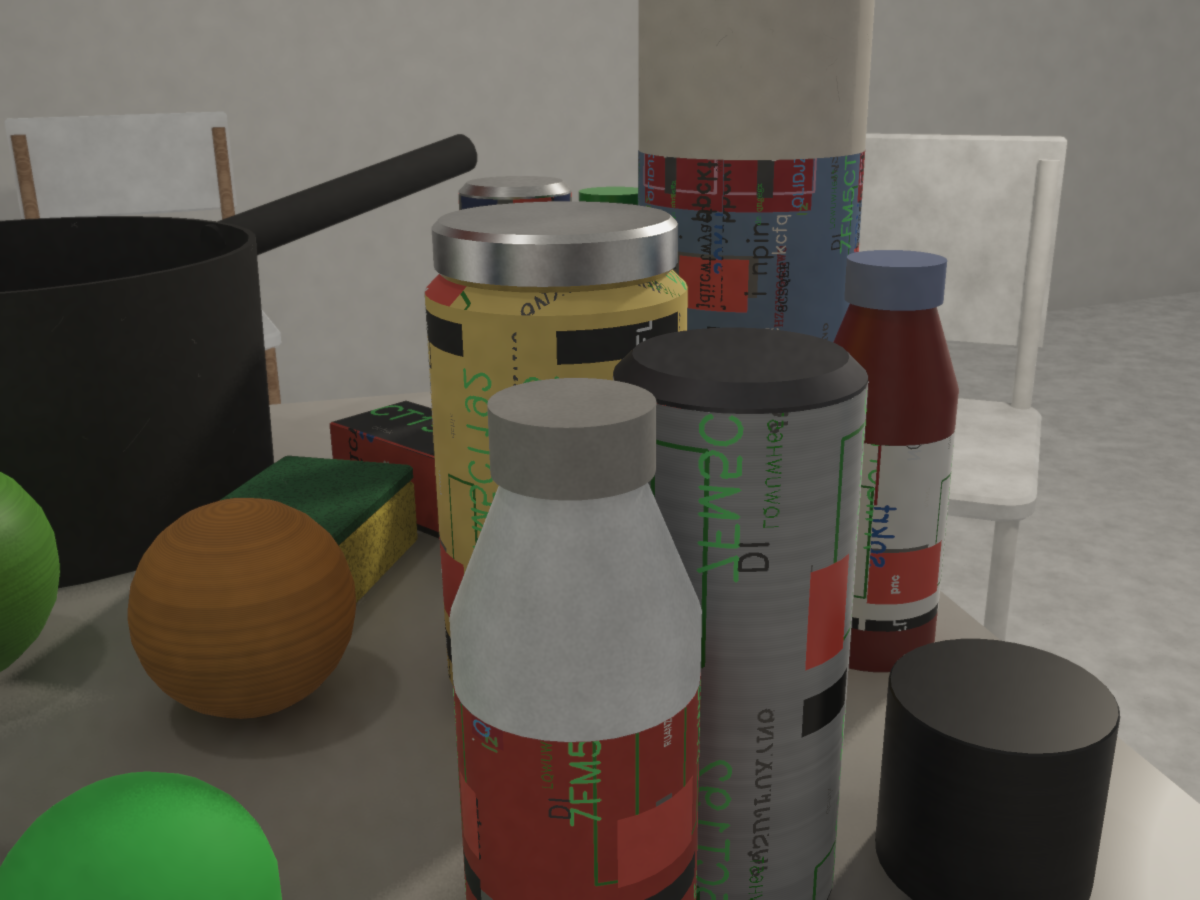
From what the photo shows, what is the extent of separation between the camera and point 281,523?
34.1cm

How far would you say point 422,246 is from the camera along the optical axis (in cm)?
330.0

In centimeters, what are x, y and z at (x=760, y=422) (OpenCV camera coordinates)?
(3.0, -0.5, 21.9)

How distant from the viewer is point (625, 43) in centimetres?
336.7

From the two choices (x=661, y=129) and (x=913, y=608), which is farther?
(x=661, y=129)

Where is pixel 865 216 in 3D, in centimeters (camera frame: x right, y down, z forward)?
(39.5, -34.8, 172.5)

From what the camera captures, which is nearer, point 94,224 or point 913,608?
point 913,608

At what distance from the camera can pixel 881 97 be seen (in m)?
3.782

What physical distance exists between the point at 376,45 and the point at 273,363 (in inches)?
49.05

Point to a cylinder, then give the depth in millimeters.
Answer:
(993,773), 255 millimeters

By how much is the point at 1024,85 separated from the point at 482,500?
4.177 m

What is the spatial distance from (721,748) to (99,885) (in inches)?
4.83

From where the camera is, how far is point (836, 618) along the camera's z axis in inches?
9.58

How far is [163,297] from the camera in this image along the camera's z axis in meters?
0.440

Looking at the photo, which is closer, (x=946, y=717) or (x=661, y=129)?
(x=946, y=717)

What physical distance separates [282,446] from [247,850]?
1.267 ft

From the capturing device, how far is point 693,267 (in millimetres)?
433

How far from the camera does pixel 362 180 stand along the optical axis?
61.2 centimetres
